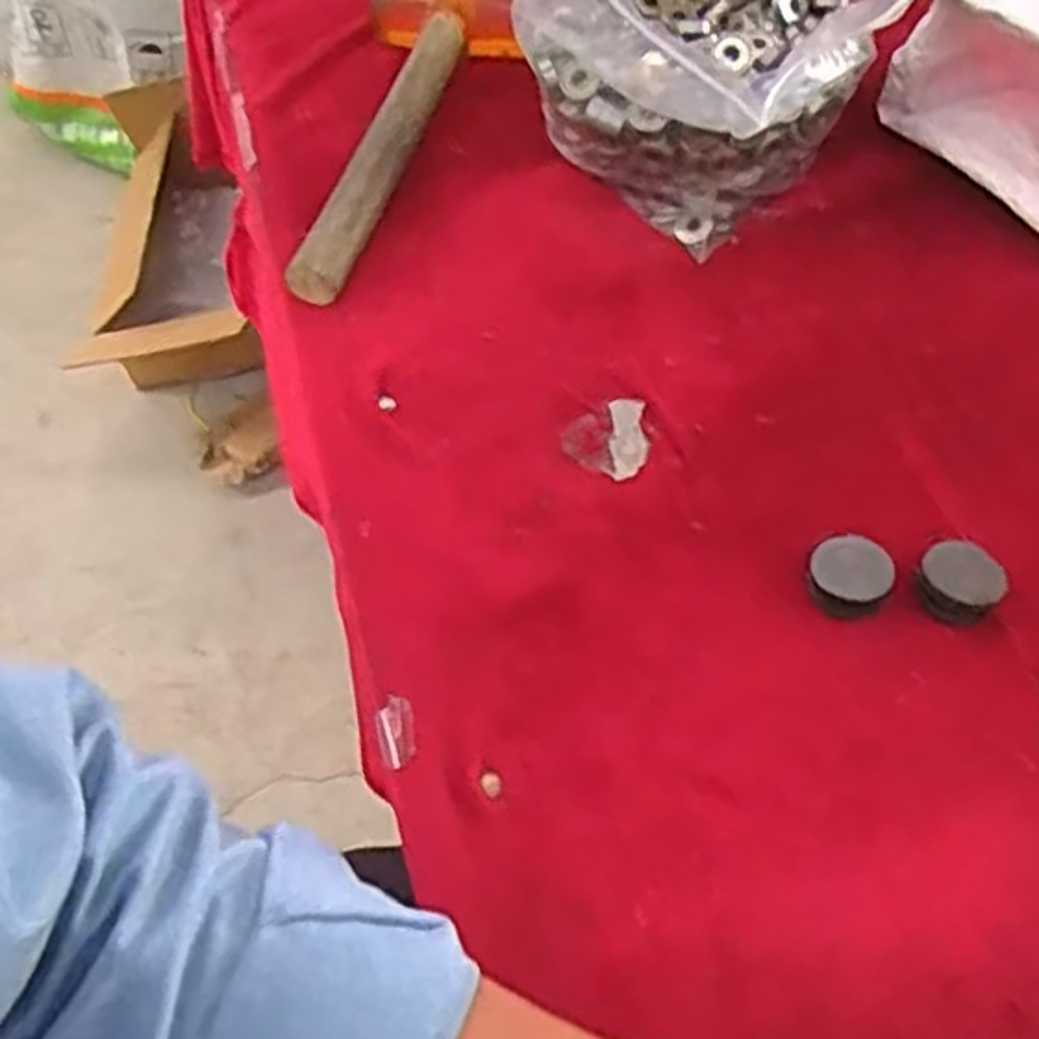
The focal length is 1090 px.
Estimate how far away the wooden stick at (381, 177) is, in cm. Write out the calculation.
Opposite edges: (460, 20), (302, 302)
Real size ≈ 18.2 cm
Apparent size = sqrt((460 - 302)^2 + (302 - 20)^2) = 323 px
Distance = focal length * real size / apparent size = 1090 * 18.2 / 323 = 61.4 cm
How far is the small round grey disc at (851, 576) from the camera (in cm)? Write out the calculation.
Opposite edges: (806, 576), (896, 576)
Real size ≈ 3.8 cm
Apparent size = 896 - 806 = 90 px
Distance = focal length * real size / apparent size = 1090 * 3.8 / 90 = 46.0 cm
